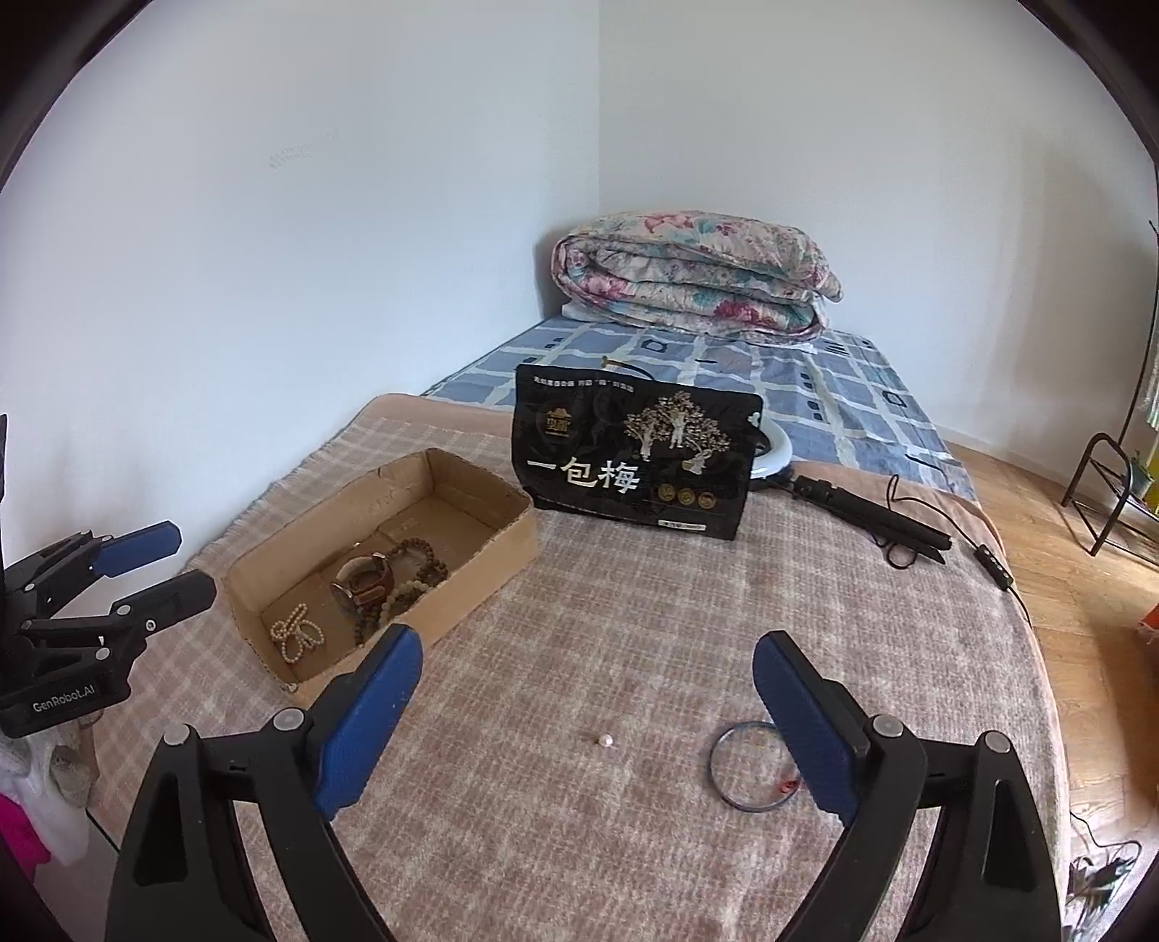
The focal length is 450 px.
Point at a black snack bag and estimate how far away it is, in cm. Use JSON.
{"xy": [632, 461], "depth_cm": 42.9}
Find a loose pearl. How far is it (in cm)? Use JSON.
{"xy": [605, 740], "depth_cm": 26.8}
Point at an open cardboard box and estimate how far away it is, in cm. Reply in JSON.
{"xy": [434, 622], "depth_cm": 31.9}
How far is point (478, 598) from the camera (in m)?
0.359
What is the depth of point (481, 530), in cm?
44.0
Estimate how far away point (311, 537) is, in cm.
37.5
